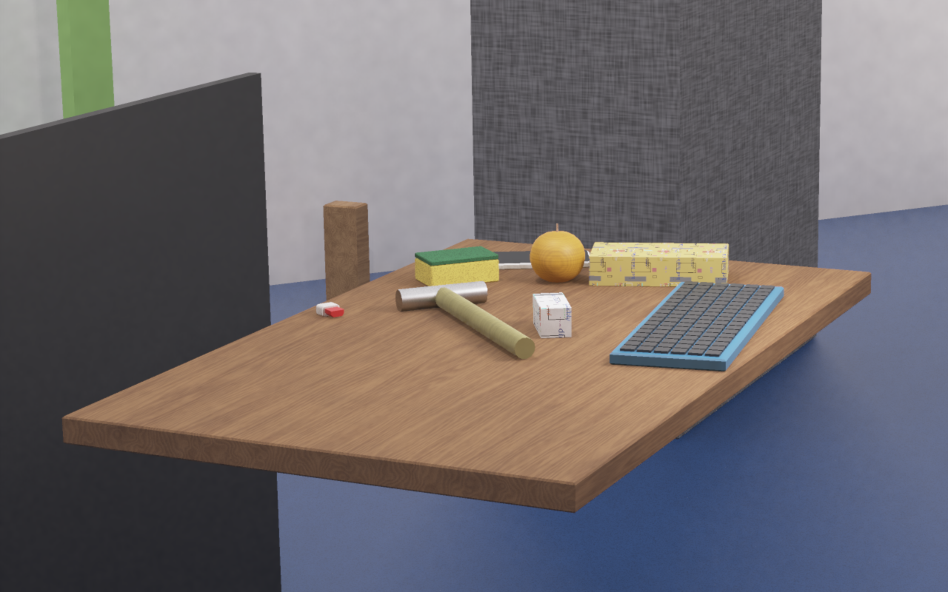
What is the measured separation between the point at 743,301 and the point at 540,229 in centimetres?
175.6

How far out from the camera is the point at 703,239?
177.25 inches

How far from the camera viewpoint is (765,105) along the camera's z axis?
4765 mm

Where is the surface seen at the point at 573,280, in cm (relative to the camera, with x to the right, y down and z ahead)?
(12.7, -1.9, 296.4)

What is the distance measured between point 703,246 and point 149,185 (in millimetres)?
742

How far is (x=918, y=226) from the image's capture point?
6.381 m

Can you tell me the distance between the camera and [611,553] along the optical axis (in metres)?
3.851

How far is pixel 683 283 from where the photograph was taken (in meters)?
2.866

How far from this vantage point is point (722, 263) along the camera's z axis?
114.34 inches

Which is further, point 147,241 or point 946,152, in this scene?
point 946,152

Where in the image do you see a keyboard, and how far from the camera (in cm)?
(698, 326), 265.1 cm

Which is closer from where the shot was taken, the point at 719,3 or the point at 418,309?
the point at 418,309

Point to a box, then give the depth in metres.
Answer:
[552, 315], 2.672 metres

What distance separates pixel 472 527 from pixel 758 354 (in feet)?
4.821

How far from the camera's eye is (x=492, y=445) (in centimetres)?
227.2

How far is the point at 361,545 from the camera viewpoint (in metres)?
3.917

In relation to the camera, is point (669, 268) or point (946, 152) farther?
point (946, 152)

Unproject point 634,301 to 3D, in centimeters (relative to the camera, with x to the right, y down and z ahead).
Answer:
(19.7, 0.7, 284.8)

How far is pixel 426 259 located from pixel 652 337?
43.3 cm
